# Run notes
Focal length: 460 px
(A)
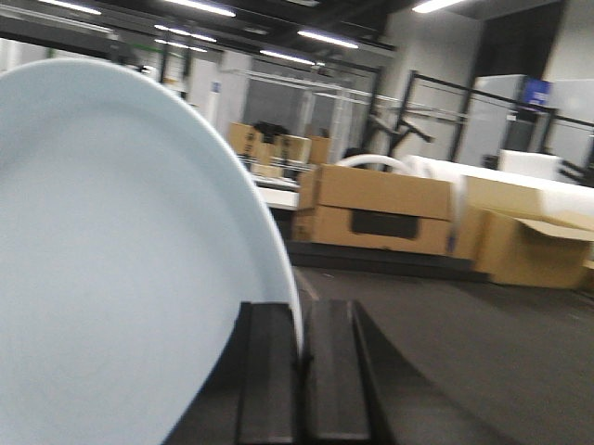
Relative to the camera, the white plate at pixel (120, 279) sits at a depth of 15.8 centimetres.
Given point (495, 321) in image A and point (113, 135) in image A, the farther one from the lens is point (495, 321) in image A.
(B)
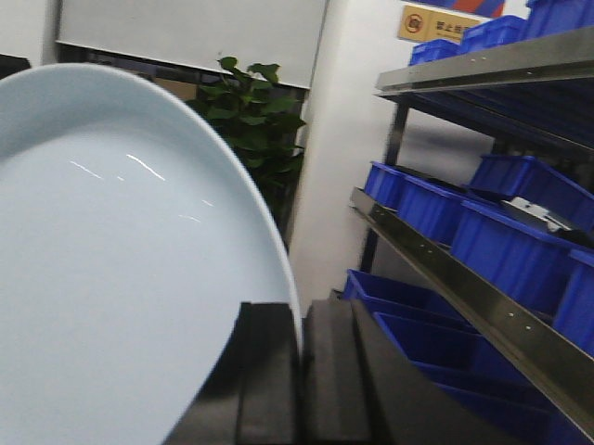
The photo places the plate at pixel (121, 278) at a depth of 16.2 centimetres.
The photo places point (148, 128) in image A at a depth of 15.1 centimetres.
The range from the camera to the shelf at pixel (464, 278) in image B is 118.6 centimetres.
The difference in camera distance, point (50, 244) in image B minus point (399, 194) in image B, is -178.6 centimetres.
